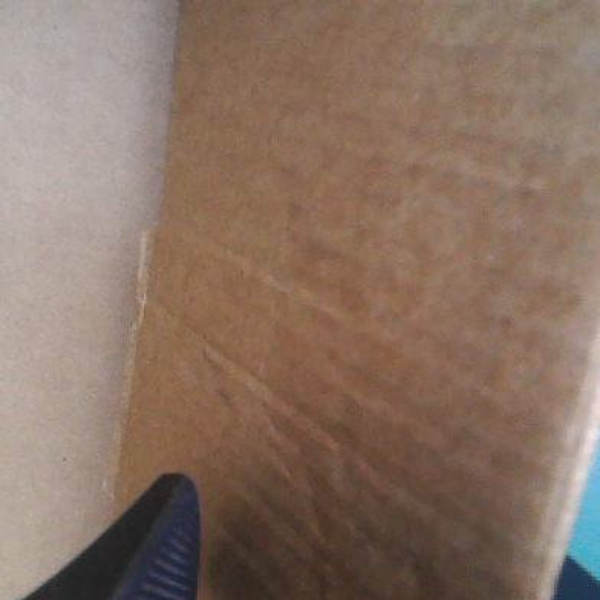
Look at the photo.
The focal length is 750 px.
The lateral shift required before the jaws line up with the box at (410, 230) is 0.010 meters to the right.
